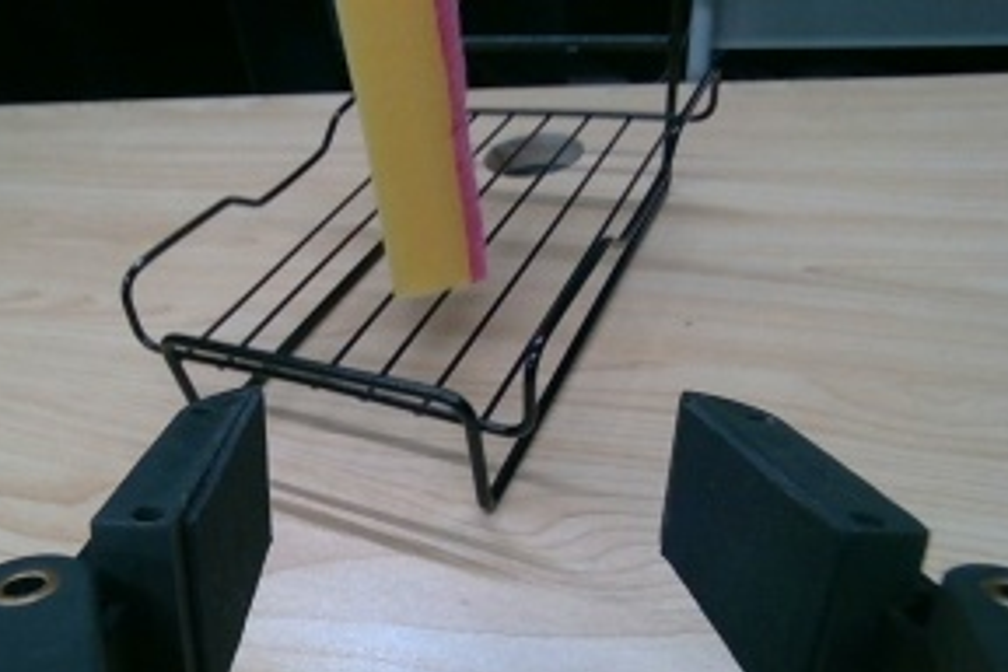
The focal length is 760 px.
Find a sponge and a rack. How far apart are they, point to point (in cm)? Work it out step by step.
Sponge: at (414, 176), depth ≈ 21.7 cm
Rack: at (316, 330), depth ≈ 30.6 cm
Difference in the image plane ≈ 5.1 cm
Depth difference = 30.6 − 21.7 = 8.9 cm
Straight-line distance = √(difference in the image plane² + depth difference²) = √(5.1² + 8.9²) = 10.3 cm
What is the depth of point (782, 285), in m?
0.269
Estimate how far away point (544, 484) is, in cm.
22.3
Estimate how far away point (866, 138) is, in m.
0.334
